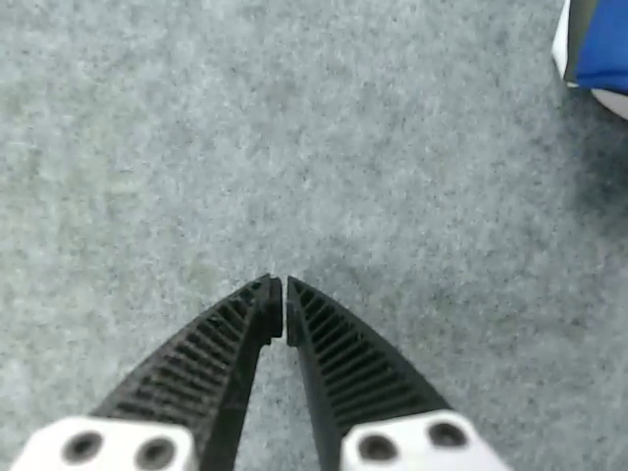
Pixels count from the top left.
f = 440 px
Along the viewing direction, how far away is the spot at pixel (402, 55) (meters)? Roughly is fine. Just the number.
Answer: 0.14
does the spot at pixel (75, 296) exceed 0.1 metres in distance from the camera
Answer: yes
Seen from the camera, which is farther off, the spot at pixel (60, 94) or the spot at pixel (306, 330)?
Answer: spot at pixel (60, 94)
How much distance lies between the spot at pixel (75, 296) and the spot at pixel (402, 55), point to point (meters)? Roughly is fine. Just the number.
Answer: 0.13
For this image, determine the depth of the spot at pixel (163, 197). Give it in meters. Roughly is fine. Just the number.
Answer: 0.14
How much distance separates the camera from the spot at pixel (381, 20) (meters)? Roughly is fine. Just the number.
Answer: 0.14
